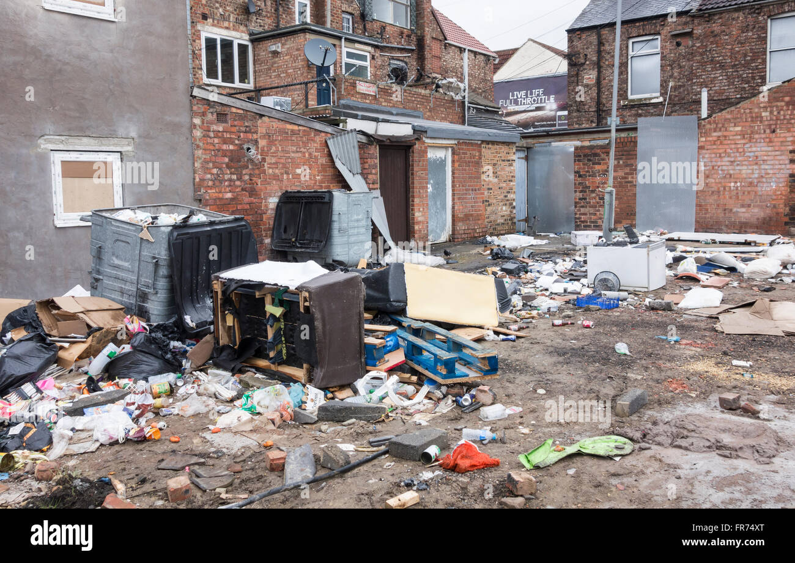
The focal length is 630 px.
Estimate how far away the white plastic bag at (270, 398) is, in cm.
524.6
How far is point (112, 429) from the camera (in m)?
4.738
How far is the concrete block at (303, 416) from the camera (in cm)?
496.5
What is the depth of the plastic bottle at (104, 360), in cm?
594.1
